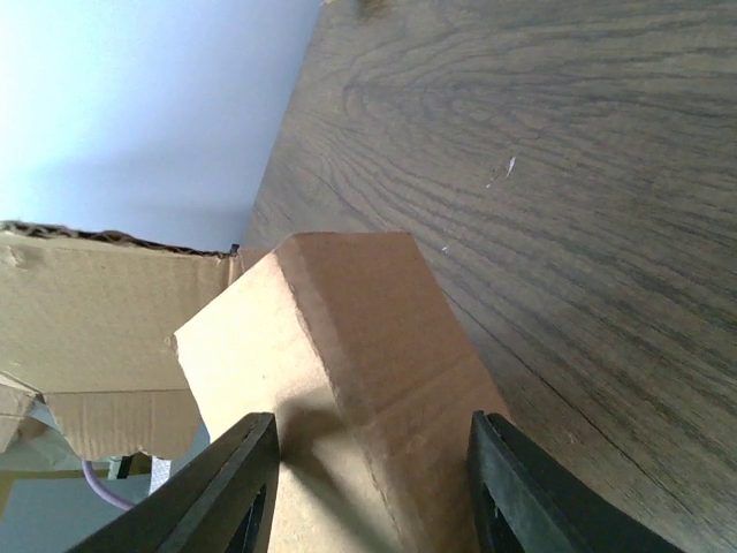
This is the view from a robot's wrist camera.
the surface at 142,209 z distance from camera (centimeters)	71.1
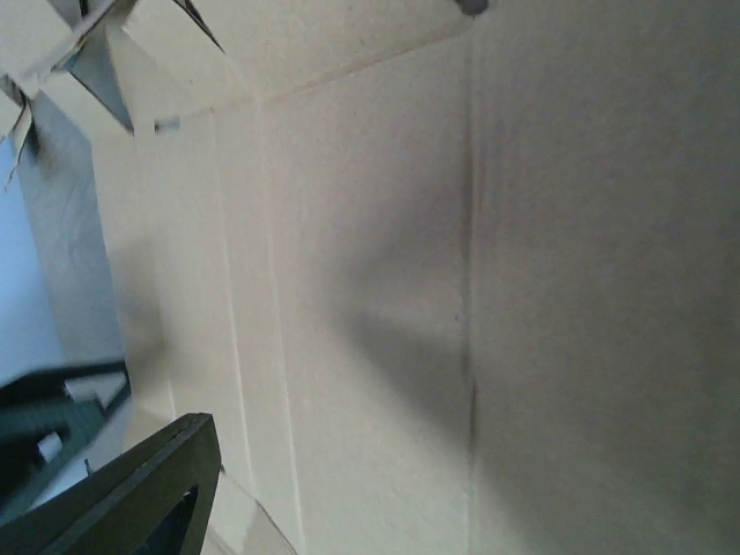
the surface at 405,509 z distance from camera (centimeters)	13.8
